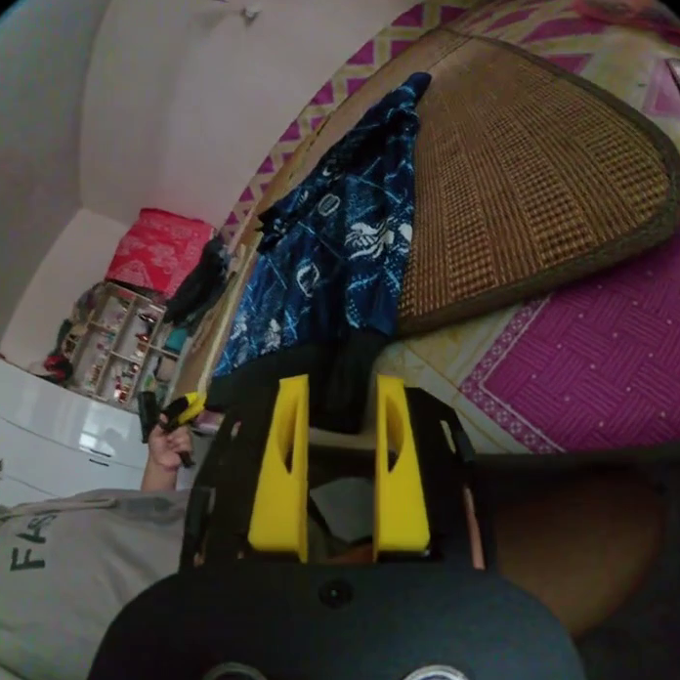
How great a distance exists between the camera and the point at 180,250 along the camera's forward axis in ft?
9.065

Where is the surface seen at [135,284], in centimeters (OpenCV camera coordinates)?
(-217.9, -65.6, 250.5)

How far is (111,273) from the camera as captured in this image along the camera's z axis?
7.962ft

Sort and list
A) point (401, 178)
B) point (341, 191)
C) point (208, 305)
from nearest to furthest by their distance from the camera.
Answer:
point (401, 178), point (341, 191), point (208, 305)

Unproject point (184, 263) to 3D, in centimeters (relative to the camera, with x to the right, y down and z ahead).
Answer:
(-170.5, -88.4, 276.0)

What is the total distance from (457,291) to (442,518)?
179mm

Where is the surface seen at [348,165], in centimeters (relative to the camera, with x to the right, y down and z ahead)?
(1.5, -35.2, 50.7)

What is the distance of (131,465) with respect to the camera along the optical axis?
6.464ft

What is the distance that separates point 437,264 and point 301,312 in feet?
0.723

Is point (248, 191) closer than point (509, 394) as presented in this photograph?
No

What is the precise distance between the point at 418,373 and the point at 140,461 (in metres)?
2.867

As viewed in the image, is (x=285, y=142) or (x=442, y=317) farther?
(x=285, y=142)

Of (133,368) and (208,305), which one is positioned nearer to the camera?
(208,305)

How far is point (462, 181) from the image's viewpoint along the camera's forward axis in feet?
0.810

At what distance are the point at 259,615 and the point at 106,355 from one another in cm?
350.2

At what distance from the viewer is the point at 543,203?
0.162m

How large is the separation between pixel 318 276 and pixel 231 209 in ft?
9.347

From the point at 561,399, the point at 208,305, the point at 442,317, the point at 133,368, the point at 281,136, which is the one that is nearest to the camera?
the point at 561,399

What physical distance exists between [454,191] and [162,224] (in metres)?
3.513

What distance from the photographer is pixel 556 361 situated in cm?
13.2

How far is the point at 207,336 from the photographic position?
1.068m

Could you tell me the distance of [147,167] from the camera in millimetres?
2187

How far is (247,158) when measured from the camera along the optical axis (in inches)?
83.12
